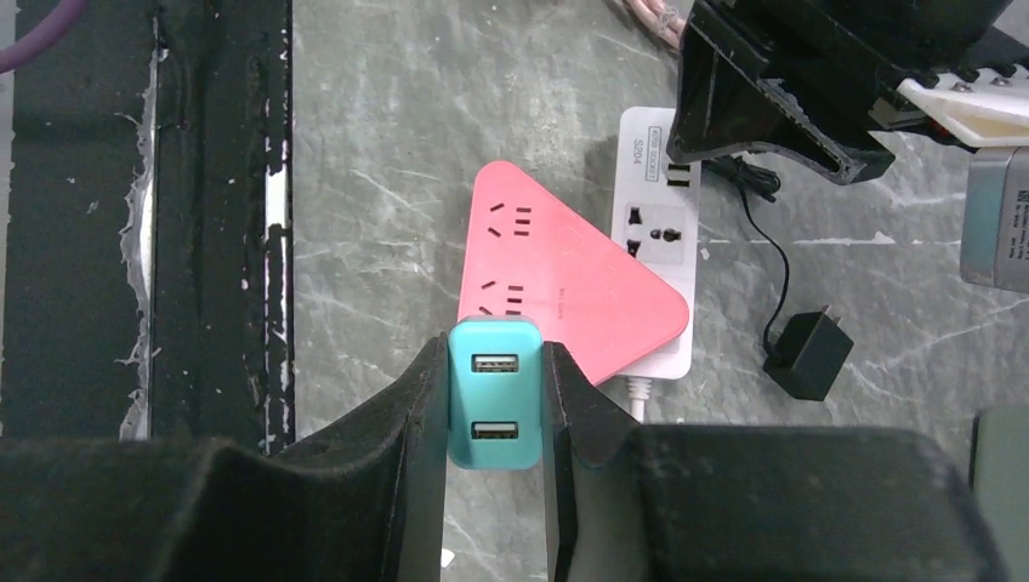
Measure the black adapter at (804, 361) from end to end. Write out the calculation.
Physical size ≈ 5.6 cm
Endpoints: (785, 390), (833, 320)
Apparent size = sqrt((833 - 785)^2 + (390 - 320)^2) = 85 px
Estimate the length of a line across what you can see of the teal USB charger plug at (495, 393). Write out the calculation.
Physical size ≈ 4.0 cm
Endpoints: (495, 318), (495, 468)
Apparent size = 468 - 318 = 150 px
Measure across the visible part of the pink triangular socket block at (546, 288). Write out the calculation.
Physical size ≈ 11.0 cm
Endpoints: (468, 228), (638, 359)
Apparent size = sqrt((638 - 468)^2 + (359 - 228)^2) = 215 px
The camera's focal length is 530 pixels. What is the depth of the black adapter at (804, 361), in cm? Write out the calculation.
Depth = focal length * physical size / apparent size = 530 * 5.6 / 85 = 34.9 cm
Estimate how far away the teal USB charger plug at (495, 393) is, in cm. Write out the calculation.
Depth = focal length * physical size / apparent size = 530 * 4.0 / 150 = 14.1 cm
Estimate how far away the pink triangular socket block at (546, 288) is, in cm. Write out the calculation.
Depth = focal length * physical size / apparent size = 530 * 11.0 / 215 = 27.1 cm
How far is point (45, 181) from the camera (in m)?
0.243
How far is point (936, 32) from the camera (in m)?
0.171
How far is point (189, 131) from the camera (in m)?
0.266
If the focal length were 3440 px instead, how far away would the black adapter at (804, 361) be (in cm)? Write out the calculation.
Depth = focal length * physical size / apparent size = 3440 * 5.6 / 85 = 226.6 cm
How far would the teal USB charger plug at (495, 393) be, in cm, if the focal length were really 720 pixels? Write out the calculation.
Depth = focal length * physical size / apparent size = 720 * 4.0 / 150 = 19.2 cm
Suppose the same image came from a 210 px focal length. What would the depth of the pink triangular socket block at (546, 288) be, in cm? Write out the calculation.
Depth = focal length * physical size / apparent size = 210 * 11.0 / 215 = 10.7 cm
